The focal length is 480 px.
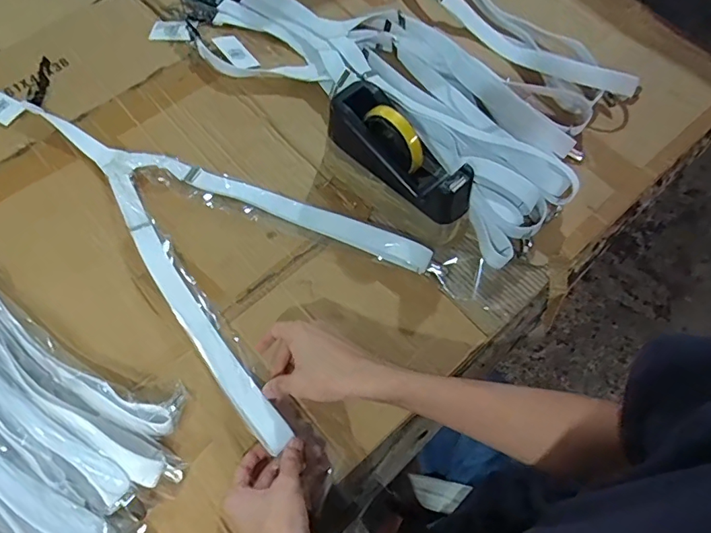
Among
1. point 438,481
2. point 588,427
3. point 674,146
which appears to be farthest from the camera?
point 674,146

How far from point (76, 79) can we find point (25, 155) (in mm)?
137

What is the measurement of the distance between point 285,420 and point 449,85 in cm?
47.5

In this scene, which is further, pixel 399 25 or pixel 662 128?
pixel 662 128

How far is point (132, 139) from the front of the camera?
0.646 metres

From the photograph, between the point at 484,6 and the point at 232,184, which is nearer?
the point at 232,184

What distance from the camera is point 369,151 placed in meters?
0.550

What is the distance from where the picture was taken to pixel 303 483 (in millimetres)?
448

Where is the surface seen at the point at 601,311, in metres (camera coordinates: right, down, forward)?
(0.732, 0.134, 1.459)

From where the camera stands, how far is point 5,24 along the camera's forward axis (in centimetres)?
75.4

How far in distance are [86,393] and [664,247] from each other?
1.739m

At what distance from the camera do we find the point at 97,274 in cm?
56.5

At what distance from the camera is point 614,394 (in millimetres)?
1363

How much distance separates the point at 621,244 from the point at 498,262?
1.219 m

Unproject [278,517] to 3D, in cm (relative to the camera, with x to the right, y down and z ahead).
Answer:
(-6.2, 20.2, 38.7)

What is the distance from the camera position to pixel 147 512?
0.442 m

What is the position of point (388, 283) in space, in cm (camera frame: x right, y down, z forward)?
(3.9, 2.0, 57.0)

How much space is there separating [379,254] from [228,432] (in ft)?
0.843

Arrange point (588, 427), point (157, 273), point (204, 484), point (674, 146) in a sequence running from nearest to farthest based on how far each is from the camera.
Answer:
1. point (588, 427)
2. point (204, 484)
3. point (157, 273)
4. point (674, 146)

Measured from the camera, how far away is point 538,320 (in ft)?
1.937

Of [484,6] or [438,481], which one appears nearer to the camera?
[438,481]

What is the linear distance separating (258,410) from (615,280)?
4.459 ft

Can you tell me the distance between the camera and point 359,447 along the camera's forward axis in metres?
0.494
